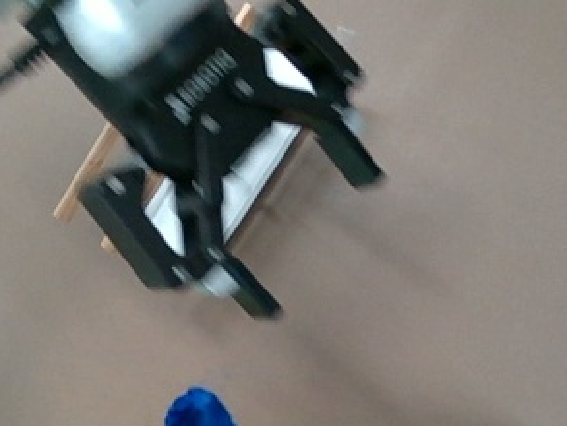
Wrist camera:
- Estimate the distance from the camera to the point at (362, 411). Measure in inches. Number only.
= 23.3
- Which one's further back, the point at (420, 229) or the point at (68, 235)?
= point at (68, 235)
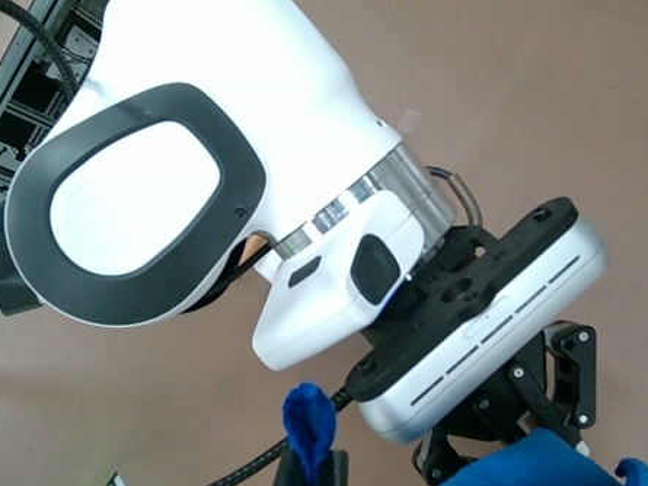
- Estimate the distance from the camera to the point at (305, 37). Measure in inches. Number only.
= 10.6
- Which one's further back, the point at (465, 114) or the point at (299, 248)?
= point at (465, 114)
